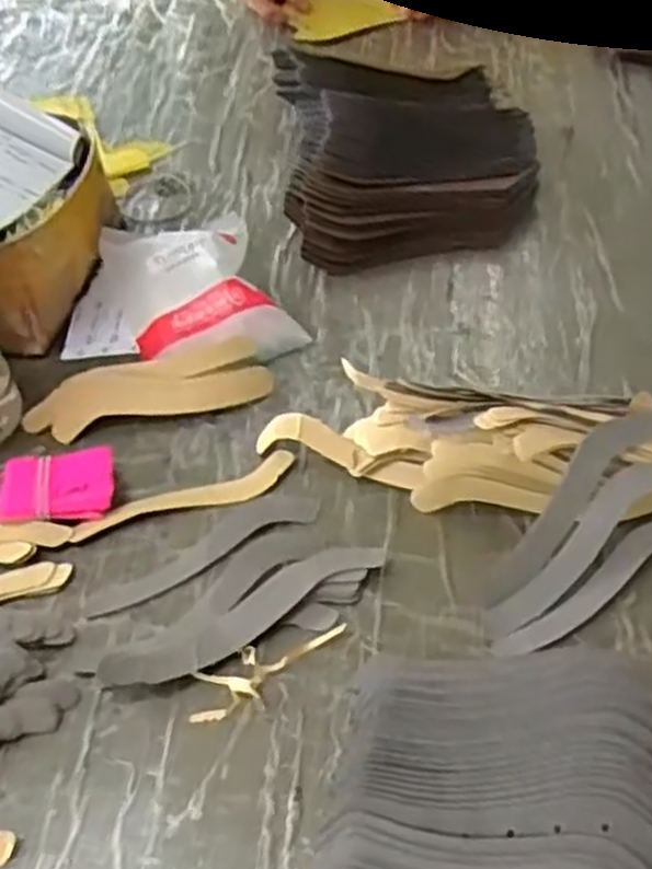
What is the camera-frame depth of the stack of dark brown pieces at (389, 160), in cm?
75.2
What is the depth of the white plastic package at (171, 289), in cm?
66.7
